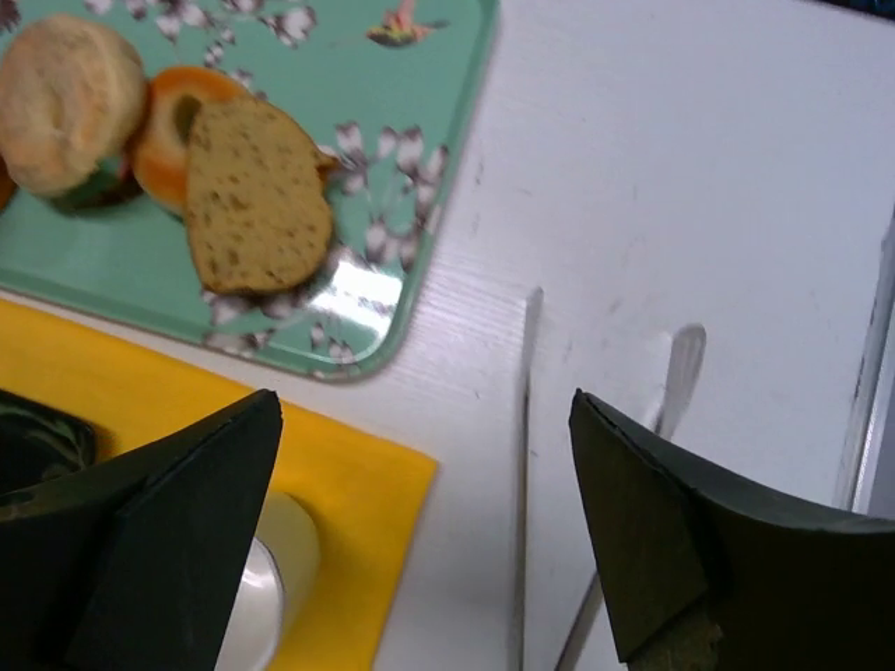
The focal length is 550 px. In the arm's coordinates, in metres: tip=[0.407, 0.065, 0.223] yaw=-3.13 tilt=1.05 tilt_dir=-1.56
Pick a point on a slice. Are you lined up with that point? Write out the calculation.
Slice: at (259, 215)
Going straight down, the gripper lands at: (437, 422)
Offset right in the picture: about -0.105 m
Offset up in the picture: about 0.116 m
Picture right, in the arm's axes = (cos(yaw), sin(yaw)) = (cos(-3.13), sin(-3.13)) = (-1.000, -0.012)
Picture up, in the arm's axes = (-sin(yaw), cos(yaw)) = (0.012, -1.000)
Move = offset right * picture right + offset up * picture up = -0.105 * (-1.000, -0.012) + 0.116 * (0.012, -1.000) = (0.106, -0.115) m
Goal = tip + move = (0.407, 0.065) + (0.106, -0.115) = (0.513, -0.050) m
Distance to move = sqrt(0.106^2 + (-0.115)^2) = 0.156 m
Lined up (within 0.02 m)? 0.156 >= 0.02, so no
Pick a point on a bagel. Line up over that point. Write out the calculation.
Bagel: at (73, 83)
Going straight down, the gripper lands at: (437, 422)
Offset right in the picture: about -0.208 m
Offset up in the picture: about 0.185 m
Picture right, in the arm's axes = (cos(yaw), sin(yaw)) = (cos(-3.13), sin(-3.13)) = (-1.000, -0.012)
Picture up, in the arm's axes = (-sin(yaw), cos(yaw)) = (0.012, -1.000)
Move = offset right * picture right + offset up * picture up = -0.208 * (-1.000, -0.012) + 0.185 * (0.012, -1.000) = (0.210, -0.183) m
Goal = tip + move = (0.407, 0.065) + (0.210, -0.183) = (0.617, -0.118) m
Distance to move = sqrt(0.210^2 + (-0.183)^2) = 0.279 m
Already lined up (within 0.02 m)? 0.279 >= 0.02, so no
